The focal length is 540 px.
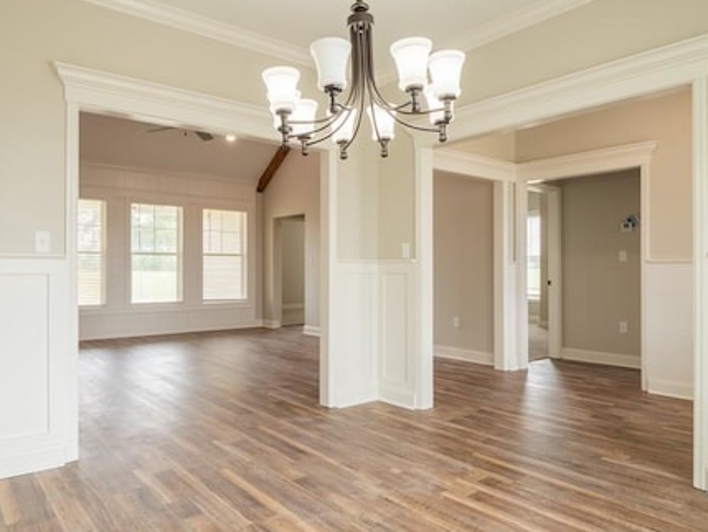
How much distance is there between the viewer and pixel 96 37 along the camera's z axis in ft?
10.9

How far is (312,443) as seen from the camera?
11.5ft

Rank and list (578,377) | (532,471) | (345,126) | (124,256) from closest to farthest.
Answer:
(345,126)
(532,471)
(578,377)
(124,256)

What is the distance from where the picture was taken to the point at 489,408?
4.43 metres

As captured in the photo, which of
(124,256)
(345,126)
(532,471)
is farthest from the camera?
(124,256)

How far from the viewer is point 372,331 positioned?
15.5 feet

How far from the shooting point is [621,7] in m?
3.22

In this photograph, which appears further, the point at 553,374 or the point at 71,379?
the point at 553,374

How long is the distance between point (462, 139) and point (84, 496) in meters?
3.36

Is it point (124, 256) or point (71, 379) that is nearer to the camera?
point (71, 379)

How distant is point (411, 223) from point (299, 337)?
504cm

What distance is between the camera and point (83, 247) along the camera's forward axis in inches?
329

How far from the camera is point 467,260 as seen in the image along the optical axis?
21.8 feet

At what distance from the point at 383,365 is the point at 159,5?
3.25 meters

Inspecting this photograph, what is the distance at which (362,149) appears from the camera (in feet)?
15.6

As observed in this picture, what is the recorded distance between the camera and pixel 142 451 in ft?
10.9

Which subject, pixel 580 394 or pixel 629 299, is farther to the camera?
pixel 629 299

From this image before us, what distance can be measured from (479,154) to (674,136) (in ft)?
5.85

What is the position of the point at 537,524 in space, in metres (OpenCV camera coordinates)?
(0.82, 1.16, 2.42)

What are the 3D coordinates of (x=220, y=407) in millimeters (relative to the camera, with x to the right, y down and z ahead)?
(-1118, 1177, 4420)

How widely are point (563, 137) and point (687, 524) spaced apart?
440cm

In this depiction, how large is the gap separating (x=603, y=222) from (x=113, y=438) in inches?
235

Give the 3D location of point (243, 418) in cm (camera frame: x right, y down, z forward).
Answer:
(-85, 118, 409)
